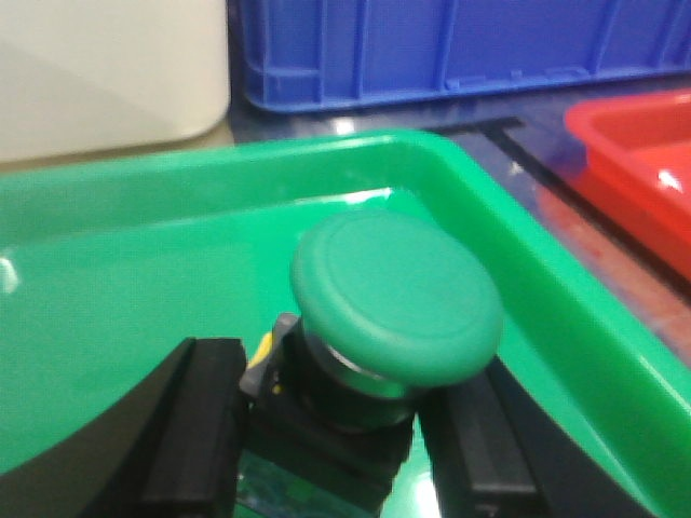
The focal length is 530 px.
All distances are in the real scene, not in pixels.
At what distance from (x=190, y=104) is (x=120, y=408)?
0.914 feet

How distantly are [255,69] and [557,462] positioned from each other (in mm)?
336

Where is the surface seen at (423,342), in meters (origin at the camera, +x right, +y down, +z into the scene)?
(0.014, 0.016, 0.079)

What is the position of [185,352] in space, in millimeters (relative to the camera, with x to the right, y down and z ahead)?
(-28, 23, 103)

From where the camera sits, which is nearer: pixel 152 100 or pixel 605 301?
pixel 605 301

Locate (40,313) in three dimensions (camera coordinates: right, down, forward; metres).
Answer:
(-0.124, 0.033, 0.228)

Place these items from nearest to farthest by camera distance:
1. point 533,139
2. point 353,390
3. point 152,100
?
point 353,390 < point 152,100 < point 533,139

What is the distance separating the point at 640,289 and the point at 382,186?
13.8 centimetres

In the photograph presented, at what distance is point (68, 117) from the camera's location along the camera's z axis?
30.8 cm

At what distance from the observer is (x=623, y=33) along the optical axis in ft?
1.395

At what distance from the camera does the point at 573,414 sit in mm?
192

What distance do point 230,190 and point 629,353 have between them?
194mm

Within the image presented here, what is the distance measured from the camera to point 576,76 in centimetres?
43.2

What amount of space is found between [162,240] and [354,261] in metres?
0.200

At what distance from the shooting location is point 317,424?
99 millimetres

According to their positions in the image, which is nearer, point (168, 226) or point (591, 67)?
point (168, 226)

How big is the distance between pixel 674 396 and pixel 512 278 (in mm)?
78

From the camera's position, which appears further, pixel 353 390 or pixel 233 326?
pixel 233 326

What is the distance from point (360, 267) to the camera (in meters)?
0.088

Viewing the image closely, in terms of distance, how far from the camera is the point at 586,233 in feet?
0.926

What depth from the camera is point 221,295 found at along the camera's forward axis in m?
0.239

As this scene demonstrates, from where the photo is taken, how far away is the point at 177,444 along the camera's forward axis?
0.272 feet

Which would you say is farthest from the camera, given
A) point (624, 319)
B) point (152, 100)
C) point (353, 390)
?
point (152, 100)
